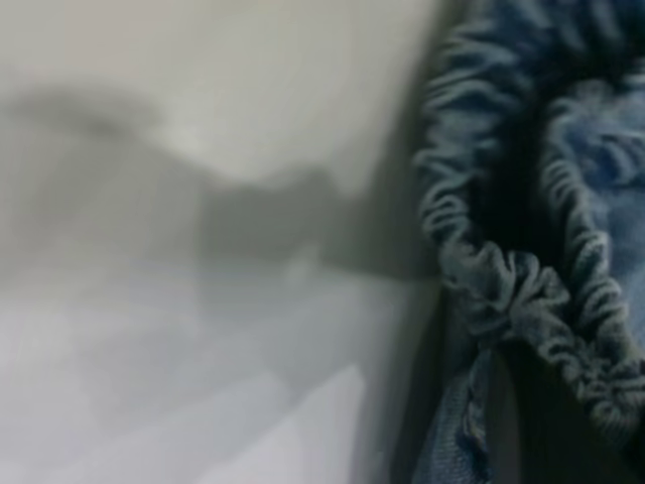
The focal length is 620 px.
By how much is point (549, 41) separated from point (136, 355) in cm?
9.7

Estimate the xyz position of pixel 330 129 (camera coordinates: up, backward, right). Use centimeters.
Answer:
(2.2, -11.5, 0.0)

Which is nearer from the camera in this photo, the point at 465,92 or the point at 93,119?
the point at 93,119

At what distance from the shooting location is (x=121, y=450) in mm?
109

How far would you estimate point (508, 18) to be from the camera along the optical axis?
0.119 meters

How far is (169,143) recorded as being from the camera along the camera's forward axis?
3.65 inches

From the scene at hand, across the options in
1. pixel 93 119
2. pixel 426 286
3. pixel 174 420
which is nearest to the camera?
pixel 93 119

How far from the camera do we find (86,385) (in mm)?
99

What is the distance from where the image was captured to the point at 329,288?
13.4 centimetres

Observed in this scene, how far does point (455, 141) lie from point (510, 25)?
24mm

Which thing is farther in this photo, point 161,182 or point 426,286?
point 426,286

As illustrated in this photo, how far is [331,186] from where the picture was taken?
0.122m

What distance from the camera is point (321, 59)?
0.353ft

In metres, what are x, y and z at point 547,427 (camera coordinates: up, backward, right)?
(-0.027, -0.094, 0.033)

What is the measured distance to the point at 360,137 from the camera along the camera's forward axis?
12.2 cm

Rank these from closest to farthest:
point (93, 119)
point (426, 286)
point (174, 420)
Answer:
point (93, 119) < point (174, 420) < point (426, 286)

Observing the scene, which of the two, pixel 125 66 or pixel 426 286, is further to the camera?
pixel 426 286

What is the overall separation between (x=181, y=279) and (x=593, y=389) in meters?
0.073

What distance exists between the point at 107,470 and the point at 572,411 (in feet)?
0.260

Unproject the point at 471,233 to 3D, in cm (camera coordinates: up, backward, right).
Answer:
(0.3, -12.2, 2.8)

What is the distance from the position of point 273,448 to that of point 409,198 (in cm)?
6.5

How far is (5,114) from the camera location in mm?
75
